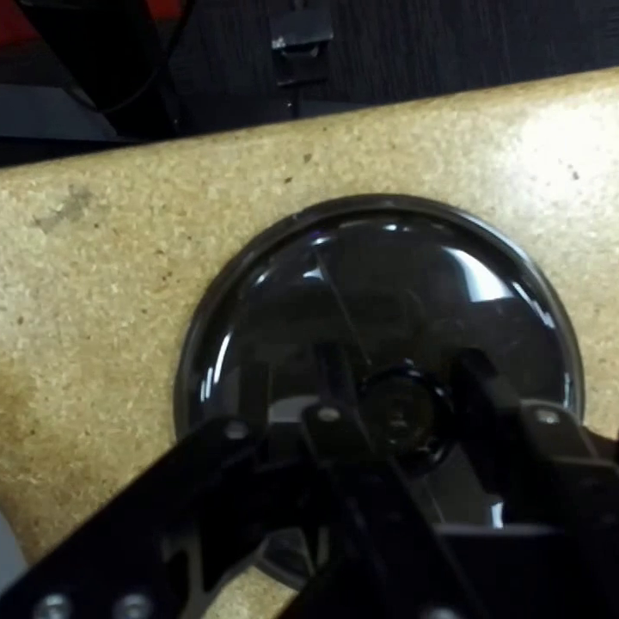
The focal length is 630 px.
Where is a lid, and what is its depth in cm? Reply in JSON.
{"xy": [379, 273], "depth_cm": 18.3}
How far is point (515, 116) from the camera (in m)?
0.195
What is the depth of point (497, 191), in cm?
19.6
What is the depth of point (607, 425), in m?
0.202
